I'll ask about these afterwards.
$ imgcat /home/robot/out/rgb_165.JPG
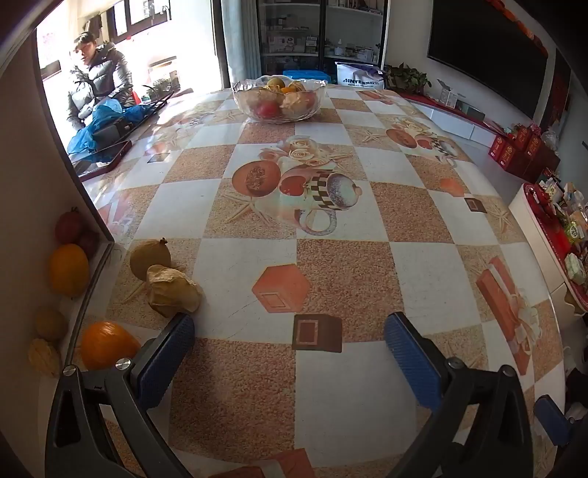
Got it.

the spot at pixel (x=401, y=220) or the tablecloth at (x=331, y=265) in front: tablecloth at (x=331, y=265)
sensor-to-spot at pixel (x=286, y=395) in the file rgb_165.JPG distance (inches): 3.6
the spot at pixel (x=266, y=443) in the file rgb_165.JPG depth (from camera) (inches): 3.0
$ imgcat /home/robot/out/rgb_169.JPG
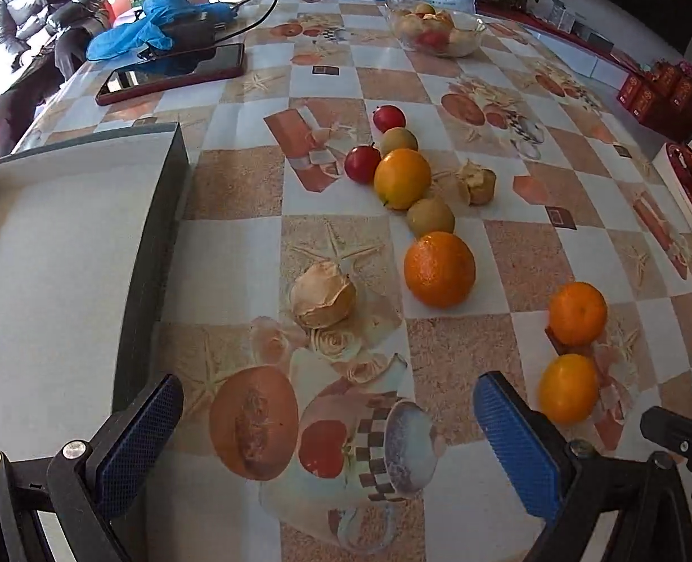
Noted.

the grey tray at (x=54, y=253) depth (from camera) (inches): 6.6
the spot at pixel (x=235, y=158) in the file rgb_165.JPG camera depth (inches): 8.0
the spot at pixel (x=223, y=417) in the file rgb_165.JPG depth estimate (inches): 3.3
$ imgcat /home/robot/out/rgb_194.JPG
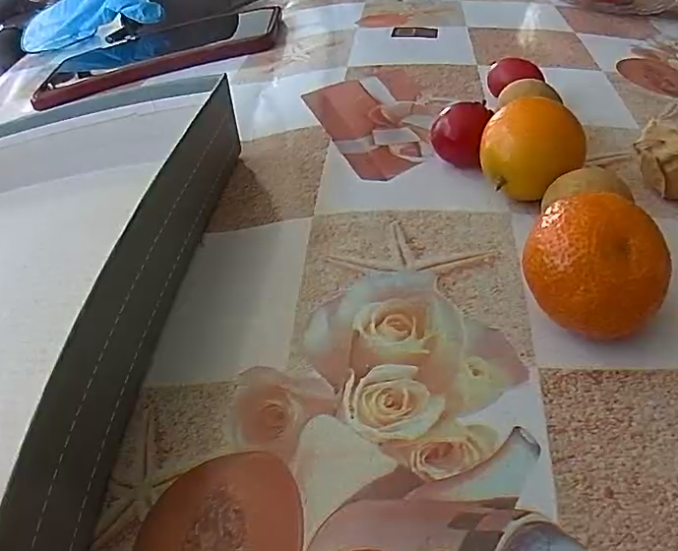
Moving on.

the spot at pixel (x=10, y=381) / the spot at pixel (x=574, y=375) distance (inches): 6.3
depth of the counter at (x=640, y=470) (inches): 4.6
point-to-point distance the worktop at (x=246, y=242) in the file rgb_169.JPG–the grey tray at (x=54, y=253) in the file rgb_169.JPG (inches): 5.4
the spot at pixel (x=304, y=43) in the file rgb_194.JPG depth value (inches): 13.3
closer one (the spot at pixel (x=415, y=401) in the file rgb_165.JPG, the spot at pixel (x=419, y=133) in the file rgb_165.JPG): spot at pixel (x=415, y=401) in the file rgb_165.JPG
